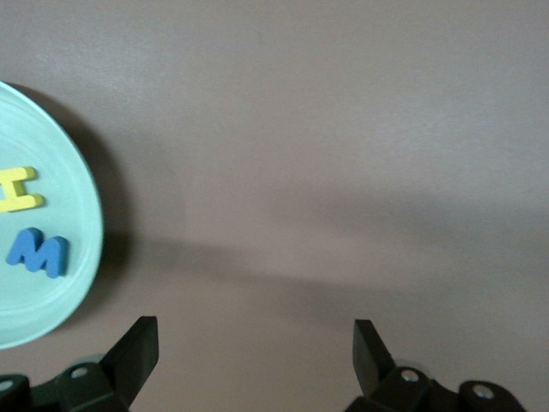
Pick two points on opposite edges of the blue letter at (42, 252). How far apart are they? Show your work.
True size: about 3.9 cm
Endpoints: (13, 243), (66, 260)
Apparent size = sqrt((66 - 13)^2 + (260 - 243)^2) = 56 px
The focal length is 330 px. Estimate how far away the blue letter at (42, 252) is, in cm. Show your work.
Distance = focal length * true size / apparent size = 330 * 3.9 / 56 = 23.0 cm
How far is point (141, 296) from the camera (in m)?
0.266
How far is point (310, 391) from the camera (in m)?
0.290
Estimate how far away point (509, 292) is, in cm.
27.8
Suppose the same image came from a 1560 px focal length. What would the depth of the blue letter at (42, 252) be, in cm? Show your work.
Distance = focal length * true size / apparent size = 1560 * 3.9 / 56 = 108.6 cm
